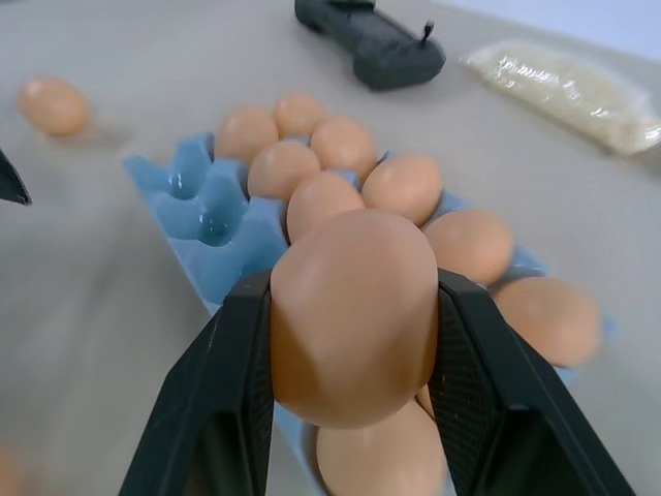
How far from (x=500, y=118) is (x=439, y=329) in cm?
32.9

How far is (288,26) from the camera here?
0.49 meters

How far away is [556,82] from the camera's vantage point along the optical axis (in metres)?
0.35

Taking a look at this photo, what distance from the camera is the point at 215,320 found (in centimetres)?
7.1

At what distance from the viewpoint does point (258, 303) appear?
0.246 feet

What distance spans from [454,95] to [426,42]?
5.8cm

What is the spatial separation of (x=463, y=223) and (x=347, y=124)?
0.10 metres

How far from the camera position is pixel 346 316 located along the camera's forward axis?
0.245 ft

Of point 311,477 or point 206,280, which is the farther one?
point 206,280

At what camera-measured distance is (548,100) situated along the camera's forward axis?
36.1 cm

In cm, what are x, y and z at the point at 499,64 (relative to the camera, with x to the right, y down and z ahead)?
(16.9, -17.6, 39.4)

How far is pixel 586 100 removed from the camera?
0.34 meters

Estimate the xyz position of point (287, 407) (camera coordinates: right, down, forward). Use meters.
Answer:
(-0.008, 0.032, 0.081)

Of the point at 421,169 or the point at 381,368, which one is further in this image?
the point at 421,169

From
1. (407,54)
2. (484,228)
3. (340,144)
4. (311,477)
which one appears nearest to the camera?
(311,477)

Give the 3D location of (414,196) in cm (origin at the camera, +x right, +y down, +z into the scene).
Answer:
(4.7, -2.6, 21.4)

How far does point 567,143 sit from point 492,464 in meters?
0.34

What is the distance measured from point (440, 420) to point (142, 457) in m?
0.05

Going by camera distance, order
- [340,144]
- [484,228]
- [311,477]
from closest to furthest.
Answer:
[311,477], [484,228], [340,144]

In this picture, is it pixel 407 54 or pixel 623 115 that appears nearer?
pixel 623 115

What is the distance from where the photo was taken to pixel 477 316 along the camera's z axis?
7.0 cm

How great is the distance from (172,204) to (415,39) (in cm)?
30.5

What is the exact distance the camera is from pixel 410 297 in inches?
3.04
